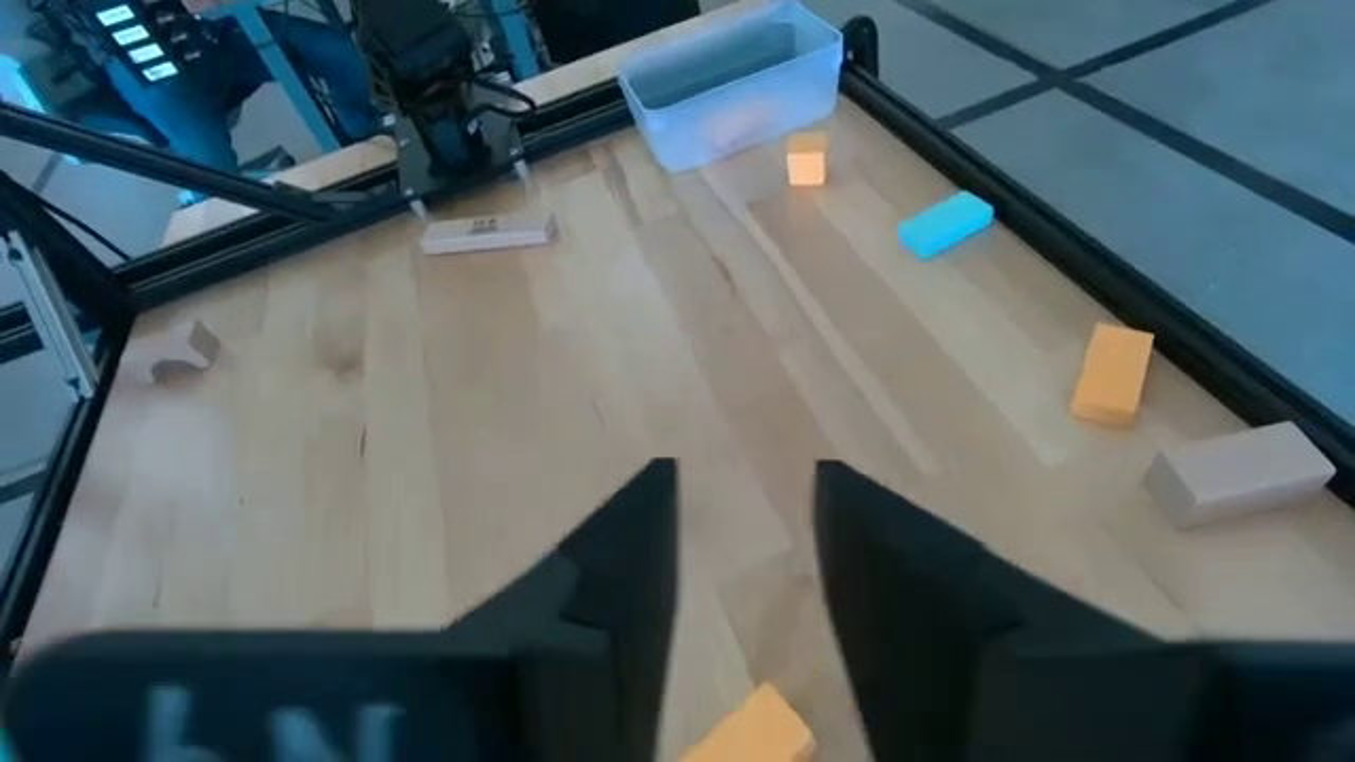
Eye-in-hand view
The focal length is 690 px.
how wide the pale wood block at 1243,473 is? Answer: Roughly 37 mm.
Tell me the distance from the camera to the pale wood block at 1243,473. Answer: Roughly 315 mm.
Estimate the distance from the camera to the small orange wooden block at 807,147. Answer: Roughly 559 mm.
